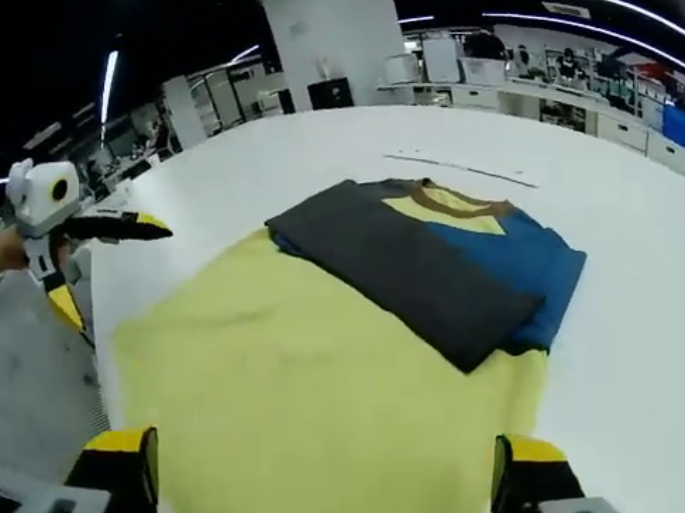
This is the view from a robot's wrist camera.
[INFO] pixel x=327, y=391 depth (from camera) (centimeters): 18
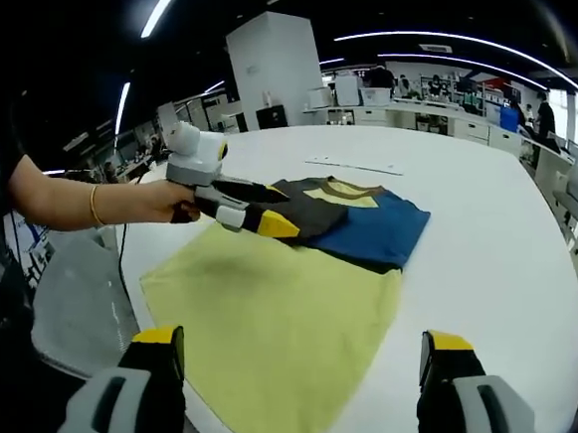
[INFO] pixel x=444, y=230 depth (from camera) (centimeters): 26
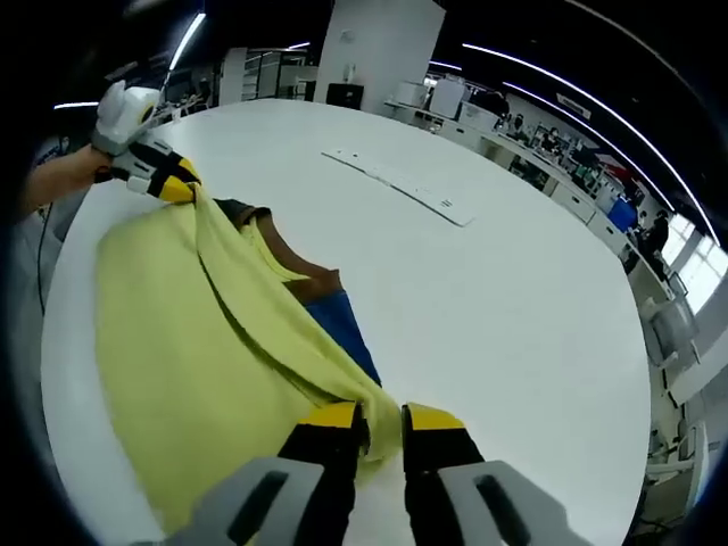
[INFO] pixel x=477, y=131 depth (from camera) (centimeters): 159
